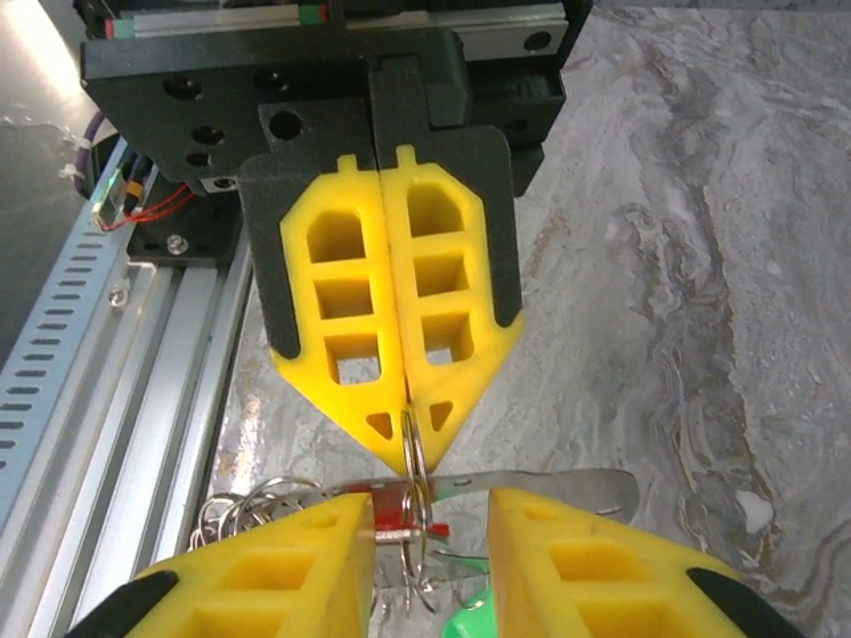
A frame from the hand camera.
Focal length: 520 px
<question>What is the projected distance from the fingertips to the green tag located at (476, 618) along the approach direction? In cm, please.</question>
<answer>~8.4 centimeters</answer>
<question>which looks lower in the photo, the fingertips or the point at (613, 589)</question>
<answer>The point at (613, 589)</answer>
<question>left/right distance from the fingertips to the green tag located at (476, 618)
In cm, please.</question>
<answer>Right 2.2 centimeters</answer>
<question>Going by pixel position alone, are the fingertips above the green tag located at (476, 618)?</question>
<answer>Yes</answer>
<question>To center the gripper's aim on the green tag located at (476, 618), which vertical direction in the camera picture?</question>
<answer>Down</answer>
